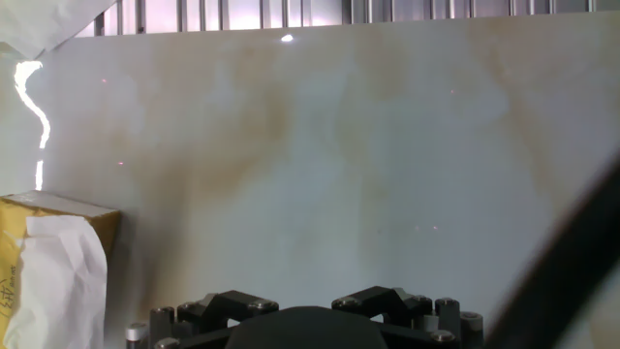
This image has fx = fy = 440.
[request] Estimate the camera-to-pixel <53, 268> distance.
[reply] 35.8 cm
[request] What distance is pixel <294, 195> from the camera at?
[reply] 42.4 cm
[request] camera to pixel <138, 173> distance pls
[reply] 42.2 cm
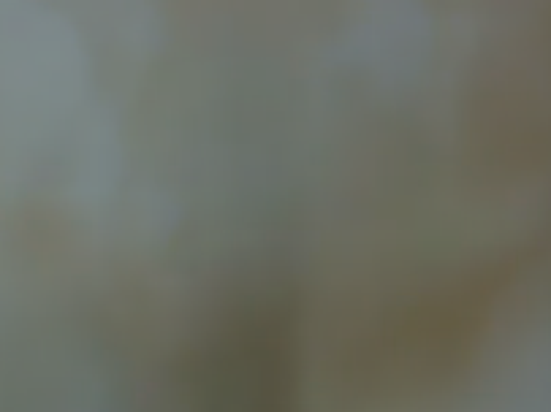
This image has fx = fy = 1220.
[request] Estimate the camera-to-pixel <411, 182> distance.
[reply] 33.8 cm
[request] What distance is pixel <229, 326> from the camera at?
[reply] 33.6 cm
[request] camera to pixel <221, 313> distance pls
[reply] 33.6 cm
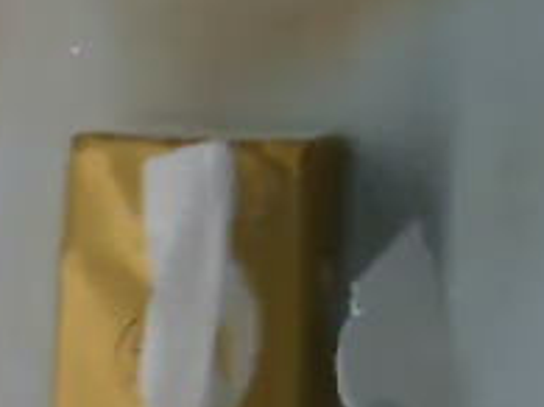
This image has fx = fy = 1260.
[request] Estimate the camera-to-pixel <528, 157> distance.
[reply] 46.6 cm
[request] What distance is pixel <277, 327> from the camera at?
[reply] 43.3 cm
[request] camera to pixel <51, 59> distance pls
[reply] 51.2 cm
